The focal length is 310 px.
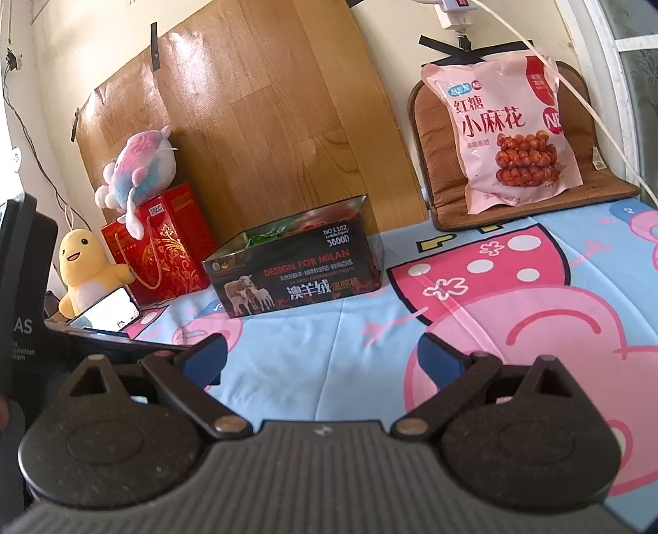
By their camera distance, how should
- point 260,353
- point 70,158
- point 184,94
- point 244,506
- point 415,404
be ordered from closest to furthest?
point 244,506 < point 415,404 < point 260,353 < point 184,94 < point 70,158

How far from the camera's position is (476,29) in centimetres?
35.5

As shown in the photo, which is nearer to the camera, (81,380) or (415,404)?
(81,380)

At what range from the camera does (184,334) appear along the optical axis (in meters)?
0.374

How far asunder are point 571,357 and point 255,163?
542 mm

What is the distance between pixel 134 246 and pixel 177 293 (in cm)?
13.0

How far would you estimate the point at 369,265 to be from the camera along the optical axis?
1.017 feet

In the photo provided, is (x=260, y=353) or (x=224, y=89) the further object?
(x=224, y=89)

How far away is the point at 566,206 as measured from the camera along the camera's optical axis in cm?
30.4

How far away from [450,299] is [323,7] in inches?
19.42

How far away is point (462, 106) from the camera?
352 millimetres

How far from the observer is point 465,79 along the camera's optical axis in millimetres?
335

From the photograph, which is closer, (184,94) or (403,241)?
(403,241)

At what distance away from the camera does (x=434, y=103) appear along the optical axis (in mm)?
419

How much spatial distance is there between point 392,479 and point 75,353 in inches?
7.00

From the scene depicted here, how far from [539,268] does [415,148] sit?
0.317 m

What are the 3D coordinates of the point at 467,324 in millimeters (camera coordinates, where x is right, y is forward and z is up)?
(113, 217, -46)

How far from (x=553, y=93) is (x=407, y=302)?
396 mm

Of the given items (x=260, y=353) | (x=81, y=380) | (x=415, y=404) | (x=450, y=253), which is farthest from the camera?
(x=450, y=253)

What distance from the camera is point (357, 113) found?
45.4 centimetres

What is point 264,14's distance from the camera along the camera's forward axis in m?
0.395

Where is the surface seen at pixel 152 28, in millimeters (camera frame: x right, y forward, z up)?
(-360, 425, 503)

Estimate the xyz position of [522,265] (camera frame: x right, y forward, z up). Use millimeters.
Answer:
(191, 250, 0)
